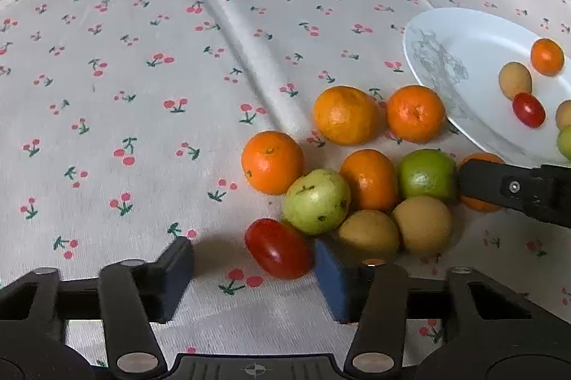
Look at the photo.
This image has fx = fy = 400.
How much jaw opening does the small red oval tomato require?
Close to 21 millimetres.
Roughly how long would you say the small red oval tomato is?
It measures roughly 31 millimetres.
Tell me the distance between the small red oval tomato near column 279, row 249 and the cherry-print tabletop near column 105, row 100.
Close to 140 millimetres.
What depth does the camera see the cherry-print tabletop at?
228 millimetres or so.
